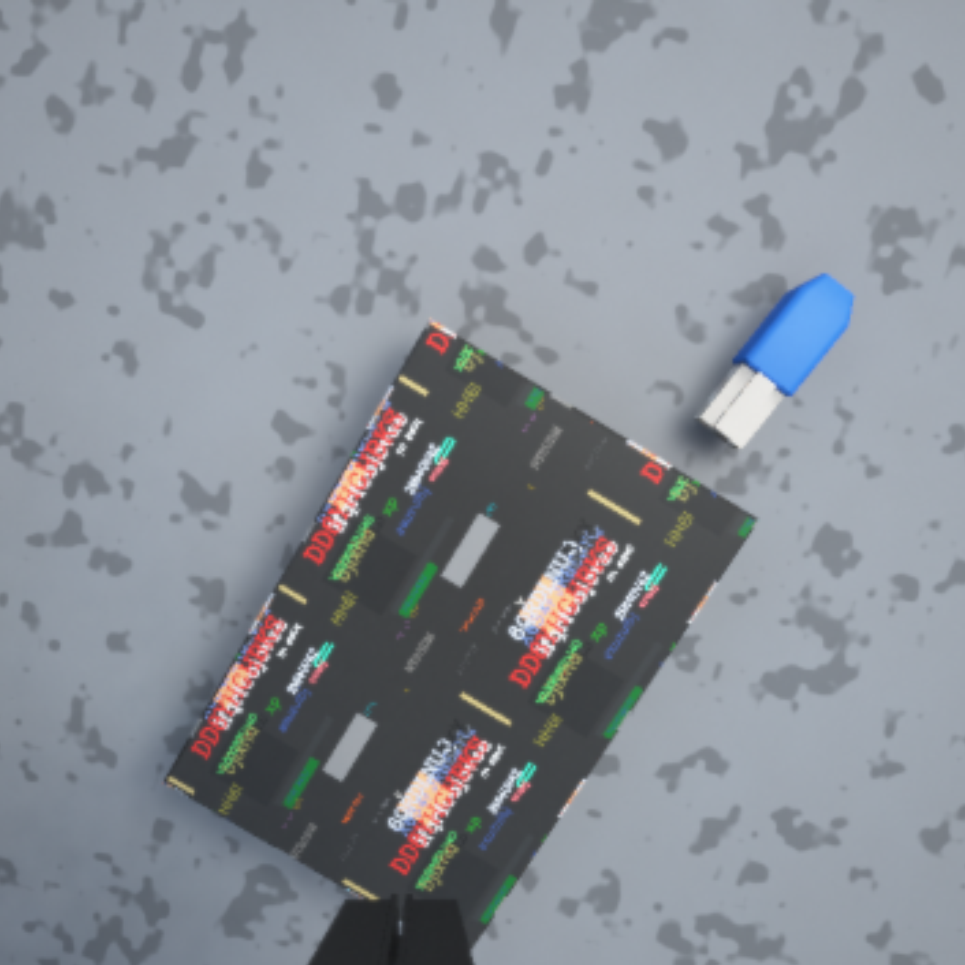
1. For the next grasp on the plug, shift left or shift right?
right
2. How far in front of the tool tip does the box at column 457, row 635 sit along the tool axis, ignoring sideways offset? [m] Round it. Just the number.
0.07
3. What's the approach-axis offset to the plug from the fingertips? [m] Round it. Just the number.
0.08
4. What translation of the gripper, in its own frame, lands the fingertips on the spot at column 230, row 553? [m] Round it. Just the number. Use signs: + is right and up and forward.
[-0.05, +0.03, +0.10]
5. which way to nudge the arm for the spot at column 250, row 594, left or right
left
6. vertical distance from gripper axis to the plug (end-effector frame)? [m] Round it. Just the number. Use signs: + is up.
+0.08
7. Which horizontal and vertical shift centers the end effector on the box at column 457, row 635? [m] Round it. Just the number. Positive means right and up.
[+0.01, +0.02]
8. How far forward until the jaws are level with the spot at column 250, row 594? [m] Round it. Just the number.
0.10
